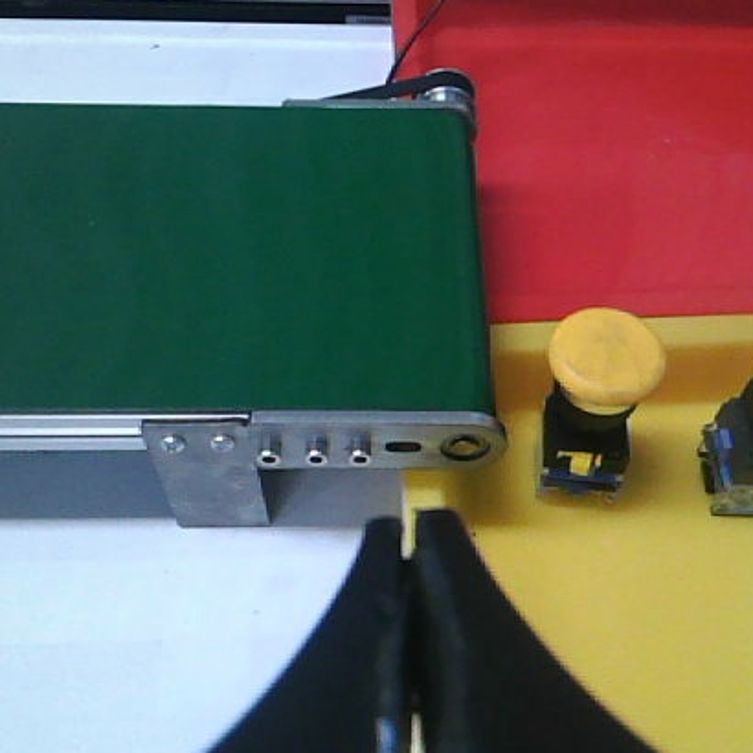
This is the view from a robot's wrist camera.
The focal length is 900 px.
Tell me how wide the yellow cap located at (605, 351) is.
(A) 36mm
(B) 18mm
(A) 36mm
